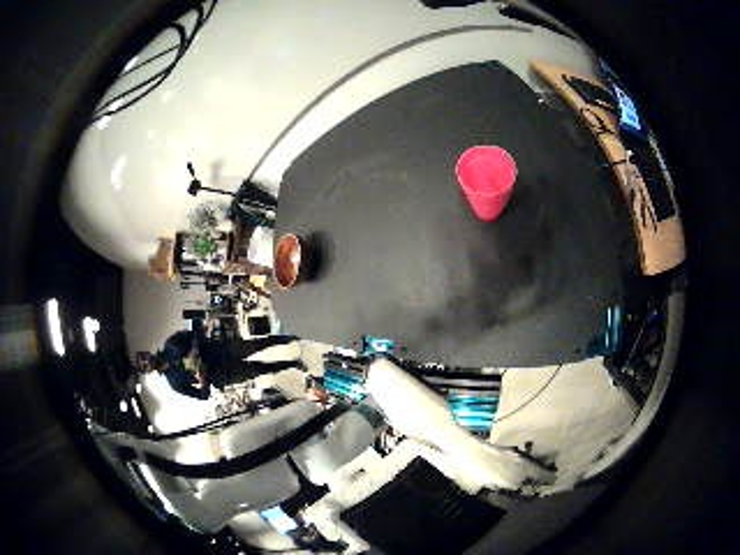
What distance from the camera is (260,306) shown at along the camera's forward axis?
3007mm

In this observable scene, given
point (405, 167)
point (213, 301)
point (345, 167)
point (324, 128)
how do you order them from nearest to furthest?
point (405, 167)
point (345, 167)
point (324, 128)
point (213, 301)

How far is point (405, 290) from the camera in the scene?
0.393 m

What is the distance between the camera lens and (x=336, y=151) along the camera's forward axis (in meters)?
0.610

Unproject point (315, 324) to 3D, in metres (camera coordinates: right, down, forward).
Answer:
(-0.179, 0.176, 0.575)

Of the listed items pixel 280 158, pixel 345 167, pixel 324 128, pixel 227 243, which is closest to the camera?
pixel 345 167

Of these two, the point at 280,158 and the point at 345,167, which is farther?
the point at 280,158

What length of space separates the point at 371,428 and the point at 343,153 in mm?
838

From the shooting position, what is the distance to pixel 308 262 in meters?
0.537

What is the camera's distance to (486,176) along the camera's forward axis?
0.790ft

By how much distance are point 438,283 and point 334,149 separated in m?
0.656

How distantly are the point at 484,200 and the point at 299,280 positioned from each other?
0.509 metres

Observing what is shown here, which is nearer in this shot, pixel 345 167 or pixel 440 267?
pixel 440 267

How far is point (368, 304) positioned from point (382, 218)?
8.85 inches

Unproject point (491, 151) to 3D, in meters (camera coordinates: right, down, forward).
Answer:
(0.174, -0.172, 0.185)

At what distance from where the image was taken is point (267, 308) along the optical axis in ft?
9.213

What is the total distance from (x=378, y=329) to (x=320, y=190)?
1.791ft

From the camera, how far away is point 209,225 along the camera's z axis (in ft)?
3.623

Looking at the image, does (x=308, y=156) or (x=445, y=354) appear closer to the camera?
(x=445, y=354)

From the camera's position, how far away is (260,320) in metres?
2.657

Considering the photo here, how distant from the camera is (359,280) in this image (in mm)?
476

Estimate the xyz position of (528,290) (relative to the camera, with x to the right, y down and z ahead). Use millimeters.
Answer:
(283, 30, 245)

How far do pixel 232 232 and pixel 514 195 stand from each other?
179.0cm
